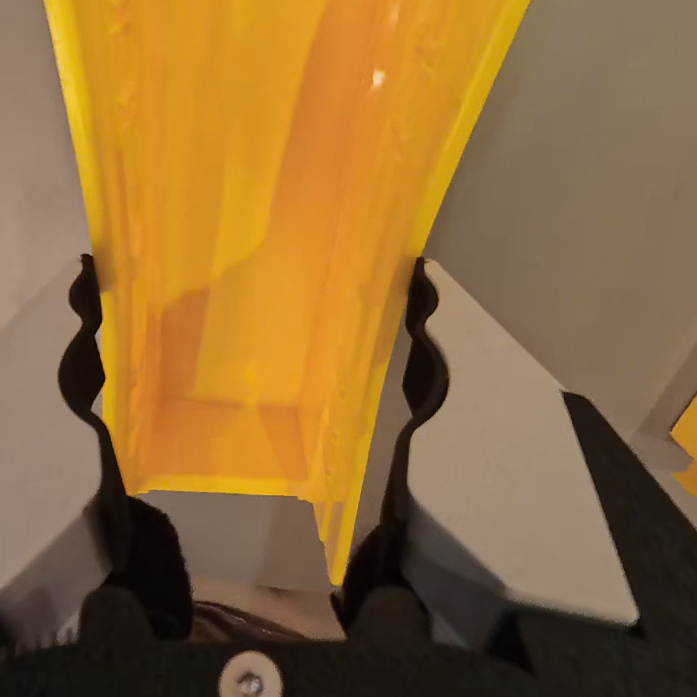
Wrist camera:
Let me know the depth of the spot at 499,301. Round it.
Approx. 15 inches.

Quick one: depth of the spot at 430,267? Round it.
Approx. 5 inches.

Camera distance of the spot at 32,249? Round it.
Approx. 12 inches.

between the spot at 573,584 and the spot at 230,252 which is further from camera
The spot at 230,252.

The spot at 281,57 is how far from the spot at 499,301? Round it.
Approx. 9 inches.

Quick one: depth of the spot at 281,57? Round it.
Approx. 8 inches.

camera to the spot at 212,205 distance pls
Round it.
Approx. 9 inches.

